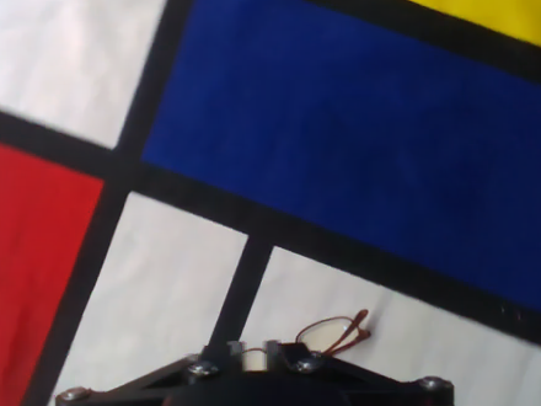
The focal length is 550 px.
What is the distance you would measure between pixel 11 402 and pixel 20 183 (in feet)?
0.551

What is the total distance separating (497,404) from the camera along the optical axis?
42.8 cm

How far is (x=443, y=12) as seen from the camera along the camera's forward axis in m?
0.429

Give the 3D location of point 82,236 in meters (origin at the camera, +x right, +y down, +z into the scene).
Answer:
(-0.145, 0.026, 0.428)

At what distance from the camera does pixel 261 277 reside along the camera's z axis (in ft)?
1.406

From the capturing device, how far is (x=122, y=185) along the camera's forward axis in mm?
429

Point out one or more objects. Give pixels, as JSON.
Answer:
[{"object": "glasses", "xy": [333, 334]}]

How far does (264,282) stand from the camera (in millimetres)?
429

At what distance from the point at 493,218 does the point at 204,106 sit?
0.238 m

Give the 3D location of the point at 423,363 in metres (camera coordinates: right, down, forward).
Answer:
(0.117, 0.123, 0.428)

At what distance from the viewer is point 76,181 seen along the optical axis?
16.87 inches

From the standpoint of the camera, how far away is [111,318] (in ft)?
1.405

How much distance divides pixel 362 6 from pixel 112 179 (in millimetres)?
234

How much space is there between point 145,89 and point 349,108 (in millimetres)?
159

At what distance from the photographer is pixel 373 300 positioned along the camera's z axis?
1.405 ft
